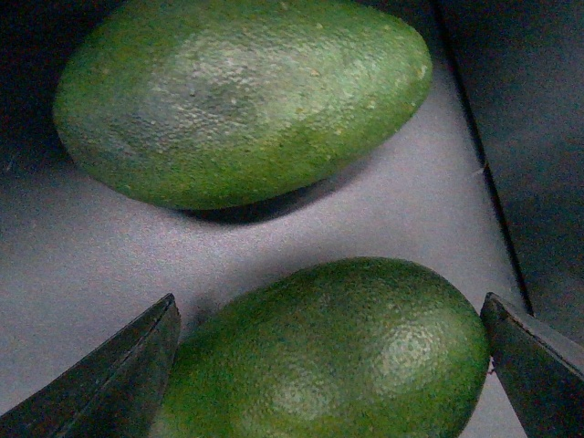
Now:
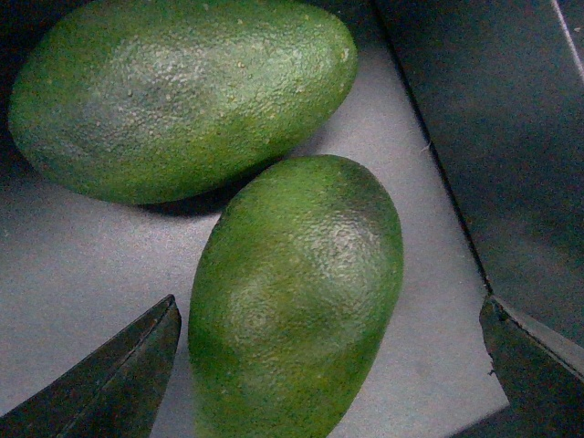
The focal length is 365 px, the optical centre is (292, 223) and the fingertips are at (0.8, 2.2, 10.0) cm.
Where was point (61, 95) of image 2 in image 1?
[117, 87]
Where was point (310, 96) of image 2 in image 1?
[381, 113]
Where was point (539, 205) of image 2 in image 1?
out of view
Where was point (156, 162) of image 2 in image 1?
[209, 170]
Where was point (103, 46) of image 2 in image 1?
[170, 38]
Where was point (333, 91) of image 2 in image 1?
[404, 110]
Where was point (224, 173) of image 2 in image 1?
[277, 187]
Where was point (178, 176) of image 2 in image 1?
[229, 186]
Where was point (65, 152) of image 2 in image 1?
[111, 149]
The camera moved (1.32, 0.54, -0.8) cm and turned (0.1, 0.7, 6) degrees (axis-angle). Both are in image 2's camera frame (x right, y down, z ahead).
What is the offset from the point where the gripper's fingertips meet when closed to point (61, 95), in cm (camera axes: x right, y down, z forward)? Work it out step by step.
Match in image 1: (117, 87)
Lens distortion: small
Without the rotation = (117, 87) rotated by (-0.1, -0.7, -6) degrees = (98, 106)
Disparity in x = 98 − 61 = 37 px
Pixels from centre = 98 − 292 = -194 px
Depth = (focal length × move right − pixels from centre × move ahead) ÷ disparity = (365 × 1.32 − (-194) × (-0.8)) ÷ 37 = (481.8 − 155.2) ÷ 37 = 326.6 ÷ 37 = 8.8 cm
Right of the camera = (x − centre x) × depth ÷ focal length = (61 − 292) × 8.8 ÷ 365 = -5.6 cm
Down from the camera = (y − centre y) × depth ÷ focal length = (95 − 223) × 8.8 ÷ 365 = -3.1 cm
Offset = (right, down, depth) − fingertips = (-5.6, -3.1, 8.8) − (0.8, 2.2, 10.0) = (-6.4, -5.3, -1.2) cm
Is that point where the fingertips would close? no
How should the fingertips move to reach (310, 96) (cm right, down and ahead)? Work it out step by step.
Match in image 1: (381, 113)
Lens distortion: small
Without the rotation = (381, 113) rotated by (-0.1, -0.7, -6) degrees = (364, 106)
Disparity in x = 364 − 310 = 54 px
Pixels from centre = 364 − 292 = 72 px
Depth = (focal length × move right − pixels from centre × move ahead) ÷ disparity = (365 × 1.32 − 72 × (-0.8)) ÷ 54 = (481.8 − (-57.6)) ÷ 54 = 539.4 ÷ 54 = 10.0 cm
Right of the camera = (x − centre x) × depth ÷ focal length = (310 − 292) × 10.0 ÷ 365 = 0.5 cm
Down from the camera = (y − centre y) × depth ÷ focal length = (96 − 223) × 10.0 ÷ 365 = -3.5 cm
Offset = (right, down, depth) − fingertips = (0.5, -3.5, 10.0) − (0.8, 2.2, 10.0) = (-0.3, -5.7, 0.0) cm
Is that point where the fingertips would close? no
